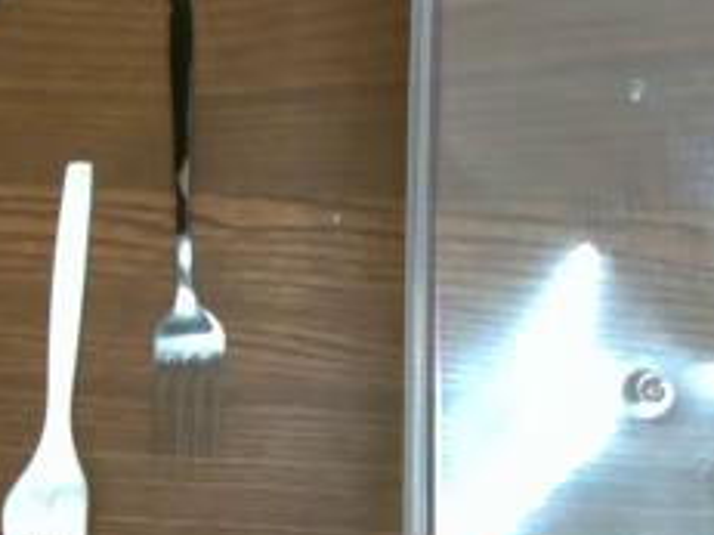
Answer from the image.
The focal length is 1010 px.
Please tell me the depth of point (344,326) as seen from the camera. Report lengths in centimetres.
Estimated at 36.6 centimetres.

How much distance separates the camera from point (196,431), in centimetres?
The camera is 35.6 centimetres from point (196,431).

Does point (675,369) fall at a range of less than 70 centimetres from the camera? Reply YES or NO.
YES

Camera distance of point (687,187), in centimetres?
Depth: 38.1 centimetres.

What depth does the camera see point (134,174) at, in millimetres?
384 millimetres.

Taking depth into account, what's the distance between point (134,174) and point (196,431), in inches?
About 3.9 inches.

